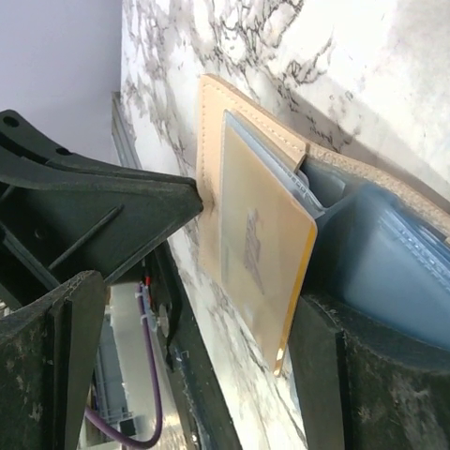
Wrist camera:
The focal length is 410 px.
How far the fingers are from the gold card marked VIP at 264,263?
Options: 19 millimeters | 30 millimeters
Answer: 30 millimeters
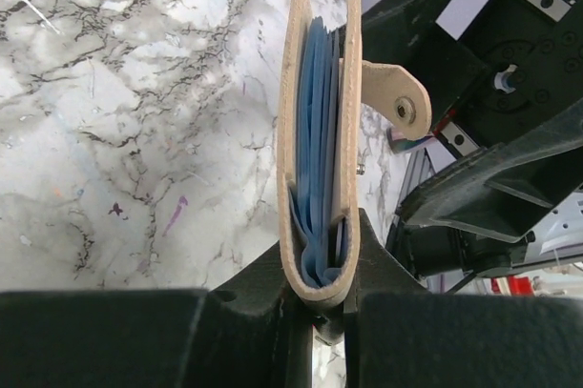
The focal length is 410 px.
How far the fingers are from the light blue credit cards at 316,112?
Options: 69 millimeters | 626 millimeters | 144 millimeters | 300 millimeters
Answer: 69 millimeters
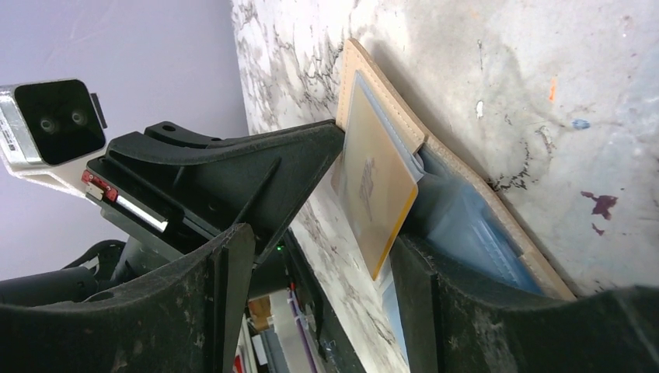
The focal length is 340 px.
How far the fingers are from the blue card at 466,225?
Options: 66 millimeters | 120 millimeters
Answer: 66 millimeters
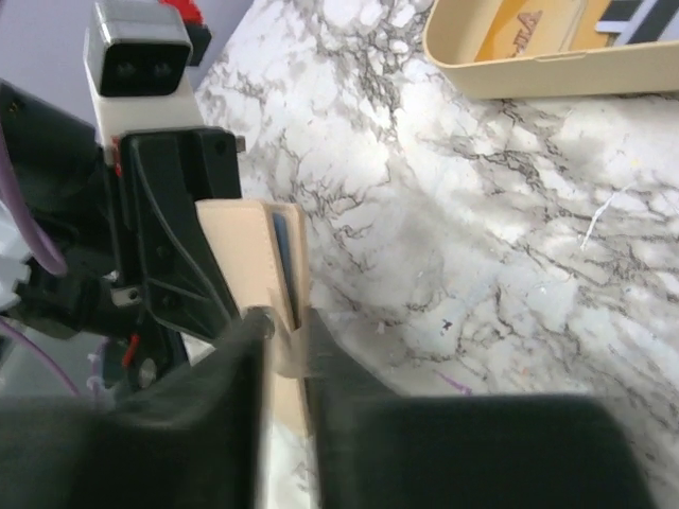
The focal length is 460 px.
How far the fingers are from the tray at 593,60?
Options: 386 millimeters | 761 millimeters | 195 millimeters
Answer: 195 millimeters
